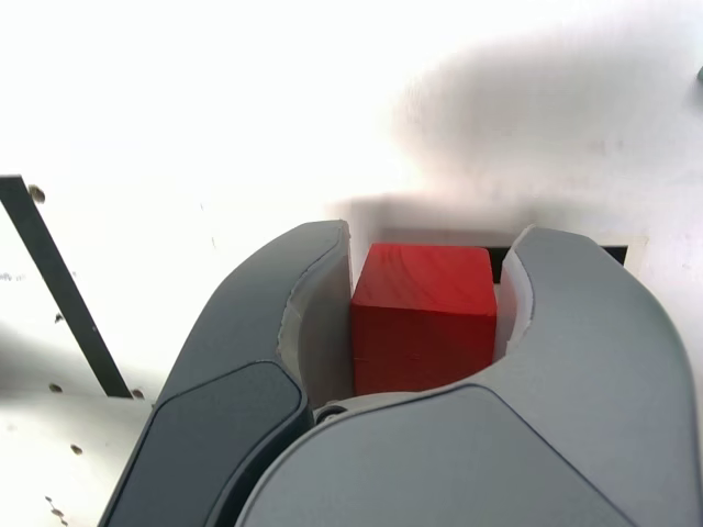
### Is the strip at (x=60, y=290) nearer the camera than pixel (x=586, y=49) is?
nope

### How far back from the lens is pixel (x=298, y=19), in inches? No need to be exact. Number only.
6

### Which is nearer to us in this shot, pixel (x=137, y=227) or pixel (x=136, y=355)?
pixel (x=137, y=227)

### Let me know the depth of pixel (x=40, y=365). I need it in inches. No need to be exact. Number only.
11

### What's the camera's distance to pixel (x=42, y=400), in inches? No need to be exact. Number only.
12

### What is the depth value of pixel (x=546, y=186), in inches? No need to be exact. Number only.
6

### What is the distance between pixel (x=298, y=19) and the strip at (x=60, y=290), measured point to point, in inches? No need to be exact. Number only.
8

### Find the real distance, not the image one, between pixel (x=136, y=355) and pixel (x=40, y=365). I need it in inches. No need to be exact. Number only.
3

